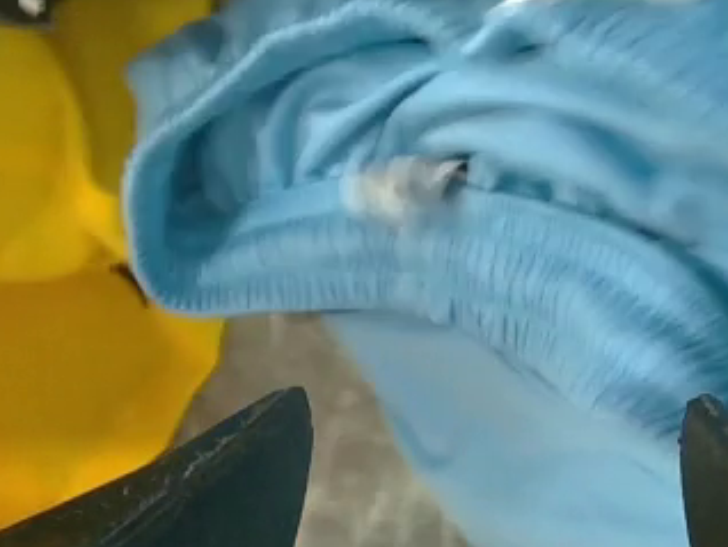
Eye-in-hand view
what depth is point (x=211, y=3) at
37.9cm
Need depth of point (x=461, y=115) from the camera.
24.9cm
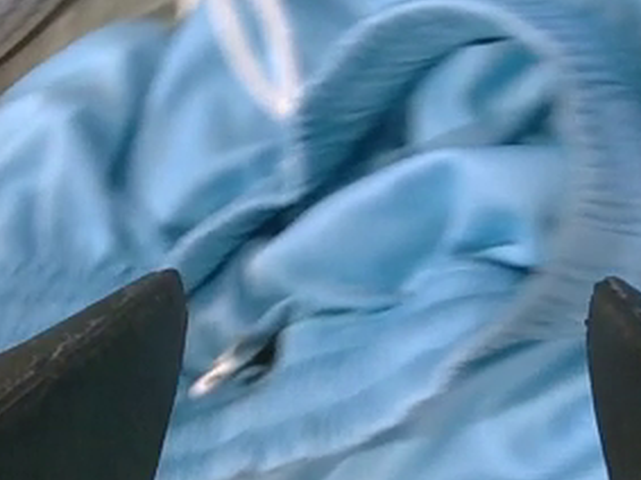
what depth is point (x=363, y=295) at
26.6cm
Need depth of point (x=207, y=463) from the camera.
29.4cm
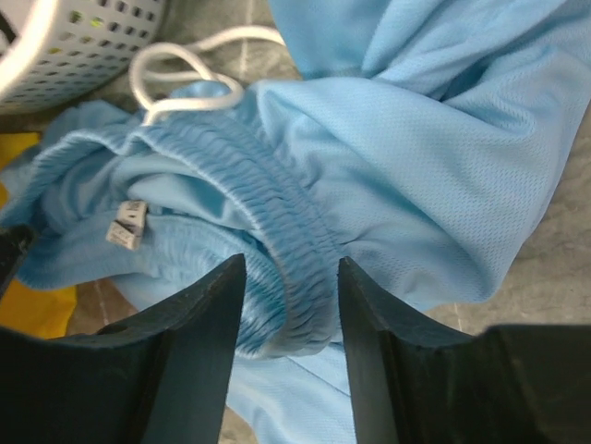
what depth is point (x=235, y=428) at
27.2cm
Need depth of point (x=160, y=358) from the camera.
6.4cm
